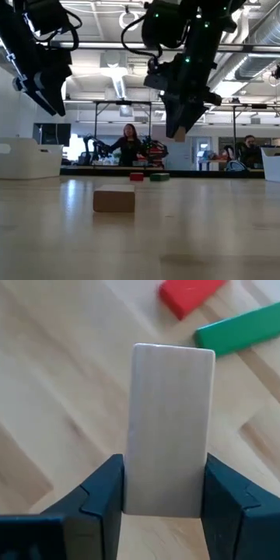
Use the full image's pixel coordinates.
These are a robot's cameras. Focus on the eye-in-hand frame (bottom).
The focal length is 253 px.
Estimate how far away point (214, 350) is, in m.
0.194
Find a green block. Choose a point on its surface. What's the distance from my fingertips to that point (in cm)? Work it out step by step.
Where the fingertips would meet: at (158, 463), depth ≈ 10.9 cm
Green block: at (243, 328), depth ≈ 19.7 cm
Ahead = object depth - fingertip depth = 19.7 - 10.9 = 8.8 cm
Right of the fingertips ≈ 7.6 cm
Down from the fingertips ≈ -9.1 cm
Total distance = √(ahead² + right² + down²) = √(8.8² + 7.6² + (-9.1)²) = 14.8 cm
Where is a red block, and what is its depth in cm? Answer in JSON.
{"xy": [189, 294], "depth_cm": 19.4}
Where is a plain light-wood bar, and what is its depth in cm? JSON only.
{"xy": [169, 413], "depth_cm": 8.9}
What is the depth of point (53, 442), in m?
0.194
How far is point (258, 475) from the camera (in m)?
0.204
